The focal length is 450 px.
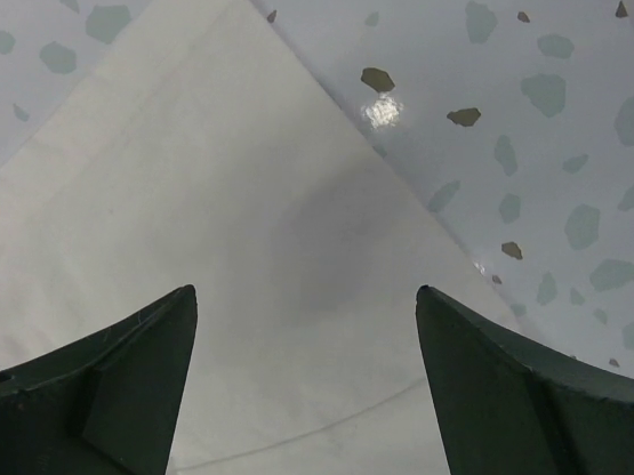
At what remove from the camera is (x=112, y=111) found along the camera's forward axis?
7.40 inches

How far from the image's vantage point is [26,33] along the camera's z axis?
18.3cm

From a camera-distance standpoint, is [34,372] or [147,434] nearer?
[34,372]

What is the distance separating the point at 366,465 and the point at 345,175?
140 millimetres

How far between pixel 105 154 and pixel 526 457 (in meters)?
0.19

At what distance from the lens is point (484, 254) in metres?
0.19

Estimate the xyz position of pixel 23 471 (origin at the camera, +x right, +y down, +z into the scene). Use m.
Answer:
(-0.041, 0.032, 0.060)

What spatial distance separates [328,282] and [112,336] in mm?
113

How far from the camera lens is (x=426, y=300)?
13.8 cm

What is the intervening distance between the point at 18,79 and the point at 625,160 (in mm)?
255

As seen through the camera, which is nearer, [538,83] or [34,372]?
[34,372]

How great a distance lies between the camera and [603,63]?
0.581 feet

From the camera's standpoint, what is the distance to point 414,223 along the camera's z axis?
0.19 metres

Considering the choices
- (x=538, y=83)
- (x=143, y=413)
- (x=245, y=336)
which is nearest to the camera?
(x=143, y=413)

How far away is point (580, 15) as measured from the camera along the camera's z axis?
0.571 feet

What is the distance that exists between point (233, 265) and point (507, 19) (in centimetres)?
14.9

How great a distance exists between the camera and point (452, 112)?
183 mm

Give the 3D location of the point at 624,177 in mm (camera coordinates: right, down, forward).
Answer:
(126, -25, 185)

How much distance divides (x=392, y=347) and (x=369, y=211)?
0.06m

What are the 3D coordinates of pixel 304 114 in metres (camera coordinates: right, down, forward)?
(-0.005, -0.050, 0.185)

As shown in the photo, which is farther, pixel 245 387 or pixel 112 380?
pixel 245 387

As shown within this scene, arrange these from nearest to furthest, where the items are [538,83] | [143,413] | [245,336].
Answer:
[143,413] < [538,83] < [245,336]

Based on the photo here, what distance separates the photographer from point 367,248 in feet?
0.64
